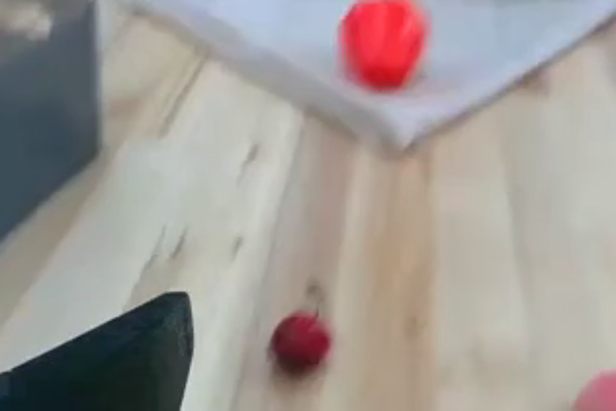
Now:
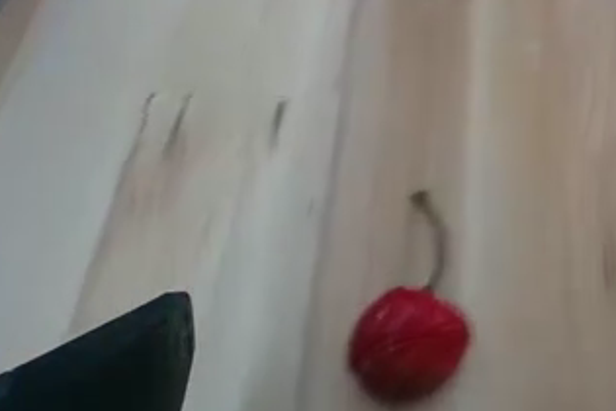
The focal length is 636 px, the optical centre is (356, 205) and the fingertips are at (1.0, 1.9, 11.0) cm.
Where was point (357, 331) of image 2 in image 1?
[276, 335]
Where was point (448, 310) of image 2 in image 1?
[325, 327]
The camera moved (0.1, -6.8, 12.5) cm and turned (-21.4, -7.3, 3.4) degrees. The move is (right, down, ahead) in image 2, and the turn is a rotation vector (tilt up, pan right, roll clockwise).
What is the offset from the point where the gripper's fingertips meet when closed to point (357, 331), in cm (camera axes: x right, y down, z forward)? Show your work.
In image 1: (276, 335)
Lens distortion: small
Without the rotation = (276, 335) rotated by (21.4, 7.3, -3.4) degrees = (359, 96)
Disparity in y = 96 - 331 = -235 px
Pixels from centre = 96 - 205 = -109 px
Depth = (focal length * move down - pixels from centre * move ahead) / disparity = (636 * (-6.8) - (-109) * 12.5) / (-235) = (-4324.8 - (-1362.5)) / (-235) = -2962.3 / (-235) = 12.6 cm
Right of the camera = (x - centre x) * depth / focal length = (357 - 356) * 12.6 / 636 = 0.0 cm
Down from the camera = (y - centre y) * depth / focal length = (331 - 205) * 12.6 / 636 = 2.5 cm
Offset = (right, down, depth) - fingertips = (0.0, 2.5, 12.6) - (1.0, 1.9, 11.0) = (-1.0, 0.6, 1.6) cm
Between the fingers? maybe
